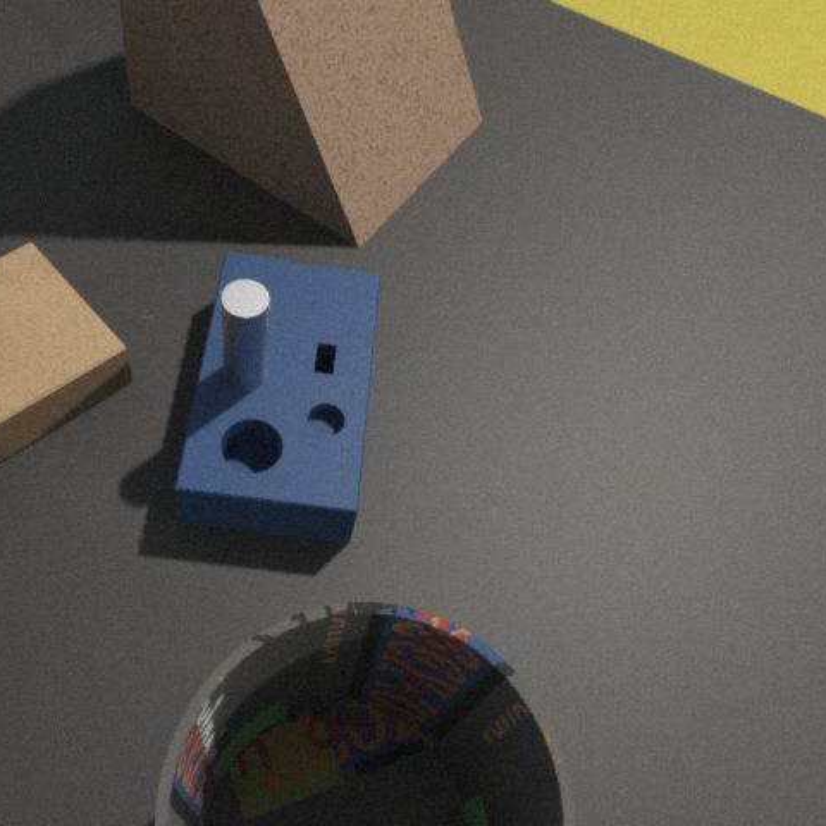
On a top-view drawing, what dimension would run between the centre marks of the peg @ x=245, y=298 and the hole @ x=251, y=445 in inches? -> 1.0
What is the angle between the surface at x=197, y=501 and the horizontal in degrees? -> 90
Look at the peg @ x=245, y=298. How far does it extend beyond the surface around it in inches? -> 1.5
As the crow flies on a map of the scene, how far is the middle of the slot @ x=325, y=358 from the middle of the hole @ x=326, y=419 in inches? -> 0.9
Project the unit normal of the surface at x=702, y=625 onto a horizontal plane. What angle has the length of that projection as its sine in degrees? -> 0
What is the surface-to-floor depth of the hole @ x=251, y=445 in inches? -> 0.6
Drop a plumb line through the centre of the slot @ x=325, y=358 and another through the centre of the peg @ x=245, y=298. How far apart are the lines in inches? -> 1.0
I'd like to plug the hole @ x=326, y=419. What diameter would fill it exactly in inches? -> 0.4
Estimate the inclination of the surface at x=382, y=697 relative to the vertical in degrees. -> 3
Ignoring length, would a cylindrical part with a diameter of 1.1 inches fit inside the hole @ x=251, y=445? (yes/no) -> No
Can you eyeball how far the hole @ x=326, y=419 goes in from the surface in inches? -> 0.2
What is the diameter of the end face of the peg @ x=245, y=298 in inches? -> 0.5
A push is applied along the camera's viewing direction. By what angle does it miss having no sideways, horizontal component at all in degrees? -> 32
